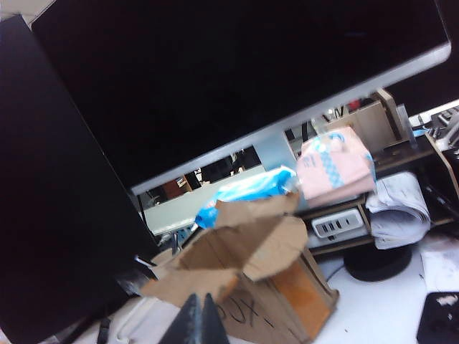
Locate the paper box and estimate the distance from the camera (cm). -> [244, 272], 38.1 cm
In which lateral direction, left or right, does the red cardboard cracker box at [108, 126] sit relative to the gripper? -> I can't answer that: there isn't a red cardboard cracker box in the photo.
